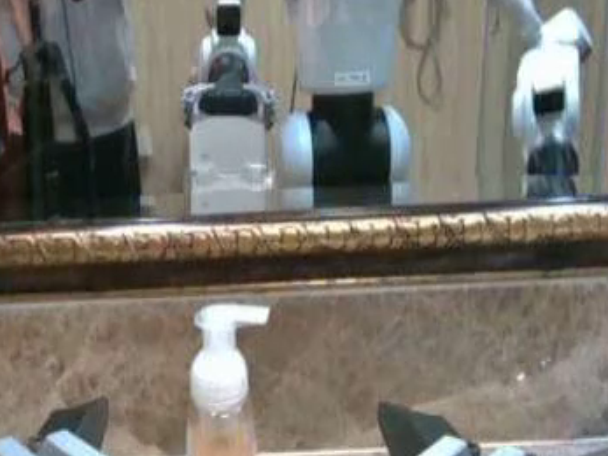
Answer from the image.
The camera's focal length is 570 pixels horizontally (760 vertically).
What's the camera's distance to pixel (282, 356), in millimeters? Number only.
413
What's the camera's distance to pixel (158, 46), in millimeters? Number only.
2123
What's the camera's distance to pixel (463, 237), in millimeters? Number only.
409
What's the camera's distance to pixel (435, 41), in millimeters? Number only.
2301
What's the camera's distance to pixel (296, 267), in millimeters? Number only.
401
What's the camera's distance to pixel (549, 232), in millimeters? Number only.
416
